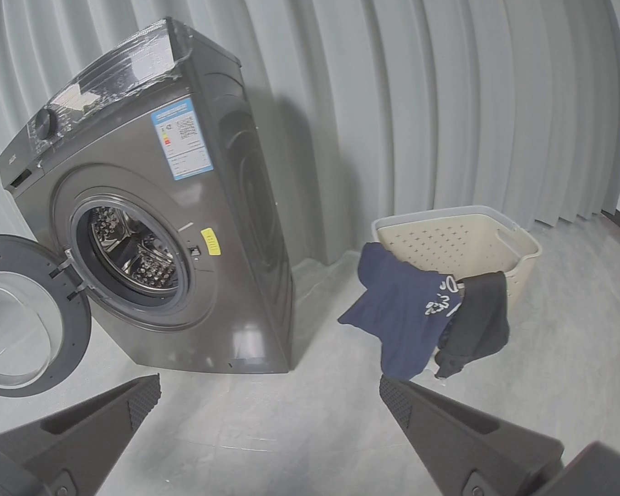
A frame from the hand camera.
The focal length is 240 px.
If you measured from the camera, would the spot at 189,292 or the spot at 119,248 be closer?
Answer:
the spot at 189,292
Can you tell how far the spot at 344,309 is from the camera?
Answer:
85.4 centimetres
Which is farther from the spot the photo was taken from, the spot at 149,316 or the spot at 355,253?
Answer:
the spot at 355,253
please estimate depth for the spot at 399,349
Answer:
46.4 centimetres
